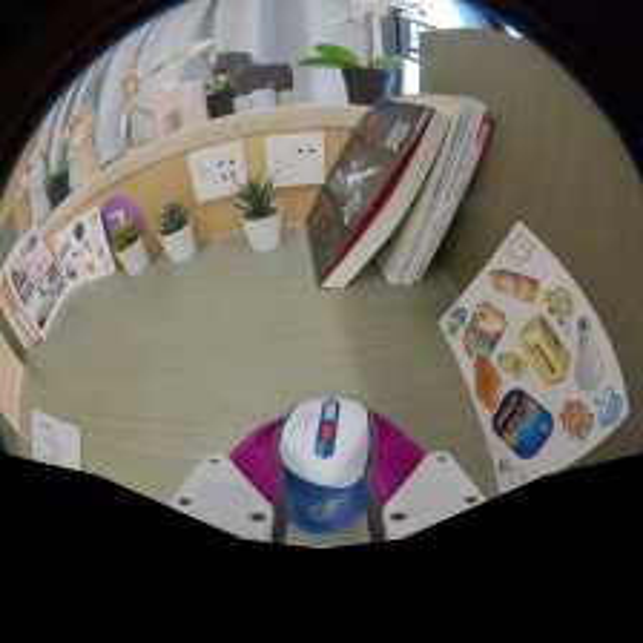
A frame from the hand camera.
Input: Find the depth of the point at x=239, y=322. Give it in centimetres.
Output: The camera is 27.4 cm from the point at x=239, y=322.
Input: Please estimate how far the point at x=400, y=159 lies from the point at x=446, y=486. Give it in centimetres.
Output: Roughly 23.8 cm.
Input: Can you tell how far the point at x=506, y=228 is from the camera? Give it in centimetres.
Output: That's 18.7 cm.
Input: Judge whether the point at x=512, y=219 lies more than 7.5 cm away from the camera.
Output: Yes.
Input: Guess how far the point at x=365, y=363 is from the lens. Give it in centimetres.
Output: That's 23.8 cm.
